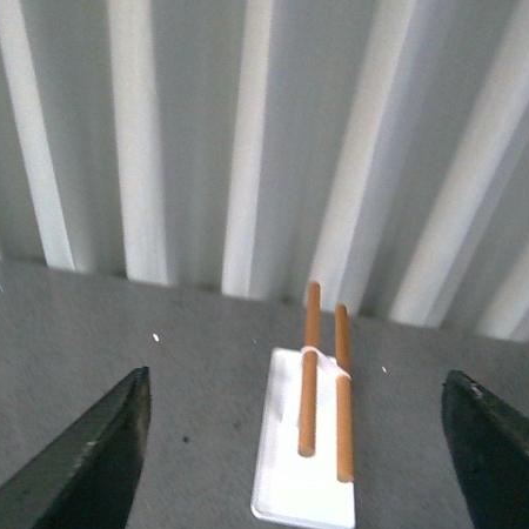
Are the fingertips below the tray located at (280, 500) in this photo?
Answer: No.
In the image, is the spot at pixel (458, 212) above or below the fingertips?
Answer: The spot at pixel (458, 212) appears above the fingertips in the image.
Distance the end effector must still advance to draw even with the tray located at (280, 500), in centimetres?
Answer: I'd say 20.6 cm.
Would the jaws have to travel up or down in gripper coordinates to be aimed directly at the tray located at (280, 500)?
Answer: Shift down.
